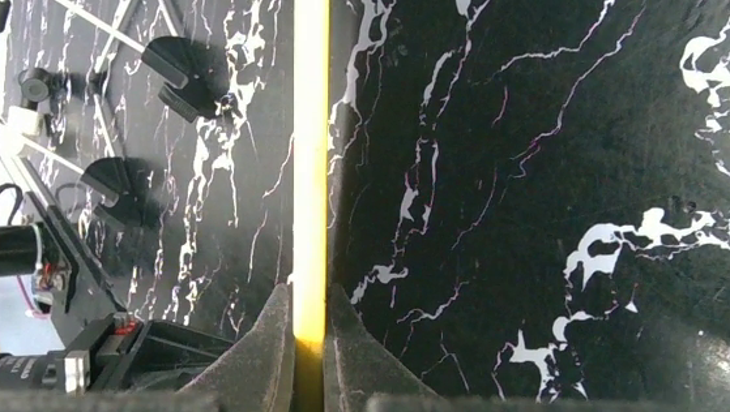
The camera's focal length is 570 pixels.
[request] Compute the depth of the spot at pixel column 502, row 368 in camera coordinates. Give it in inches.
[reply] 9.7
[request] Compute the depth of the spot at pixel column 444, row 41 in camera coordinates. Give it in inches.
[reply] 10.3
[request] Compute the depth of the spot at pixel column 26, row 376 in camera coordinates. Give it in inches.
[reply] 8.6
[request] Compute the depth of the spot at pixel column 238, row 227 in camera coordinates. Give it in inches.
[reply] 15.0
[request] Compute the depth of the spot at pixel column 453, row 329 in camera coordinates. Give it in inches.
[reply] 10.3
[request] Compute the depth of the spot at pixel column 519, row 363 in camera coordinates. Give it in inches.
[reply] 9.5
